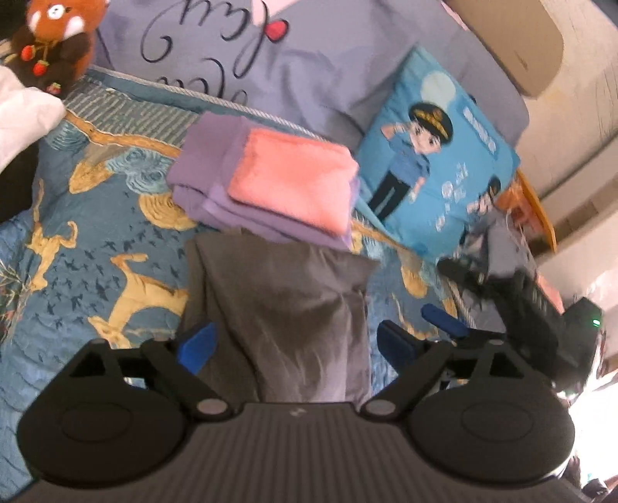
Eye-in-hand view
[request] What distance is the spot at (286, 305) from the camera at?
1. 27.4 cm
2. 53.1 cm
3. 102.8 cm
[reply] 1. 27.4 cm
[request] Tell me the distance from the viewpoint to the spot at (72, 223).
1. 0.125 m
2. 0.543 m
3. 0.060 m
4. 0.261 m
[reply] 4. 0.261 m
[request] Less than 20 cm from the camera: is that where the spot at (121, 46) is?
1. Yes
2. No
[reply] 2. No
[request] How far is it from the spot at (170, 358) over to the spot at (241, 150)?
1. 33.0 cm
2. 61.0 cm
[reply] 1. 33.0 cm
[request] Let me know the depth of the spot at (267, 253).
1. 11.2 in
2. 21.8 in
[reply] 1. 11.2 in
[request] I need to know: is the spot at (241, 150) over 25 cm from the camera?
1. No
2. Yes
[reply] 2. Yes
